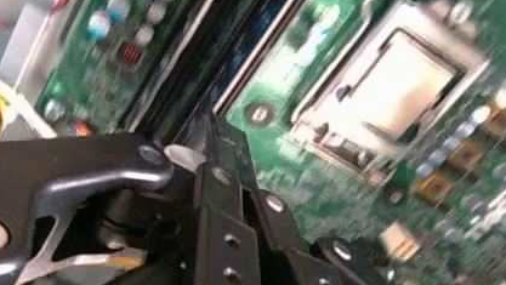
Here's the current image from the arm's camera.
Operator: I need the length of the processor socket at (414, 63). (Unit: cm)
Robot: The physical length of the processor socket at (414, 63) comes to roughly 6.7 cm.
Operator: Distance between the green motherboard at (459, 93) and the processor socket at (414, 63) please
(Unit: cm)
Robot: distance from the green motherboard at (459, 93) to the processor socket at (414, 63) is roughly 2.4 cm
